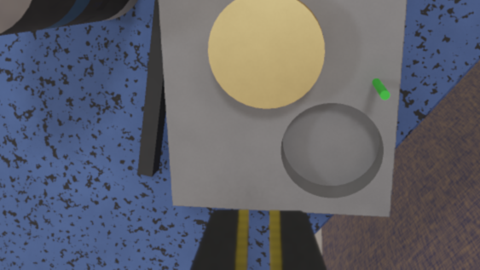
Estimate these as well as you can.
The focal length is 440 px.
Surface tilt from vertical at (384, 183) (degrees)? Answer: 90°
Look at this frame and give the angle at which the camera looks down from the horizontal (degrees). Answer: 69°
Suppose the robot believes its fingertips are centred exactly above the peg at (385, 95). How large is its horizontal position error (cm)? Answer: 4.3cm
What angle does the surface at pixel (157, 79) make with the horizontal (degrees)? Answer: 0°
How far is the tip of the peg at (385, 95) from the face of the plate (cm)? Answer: 2.8cm
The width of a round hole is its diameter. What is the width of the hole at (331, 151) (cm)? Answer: 5.2cm
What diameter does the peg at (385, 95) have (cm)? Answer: 0.4cm
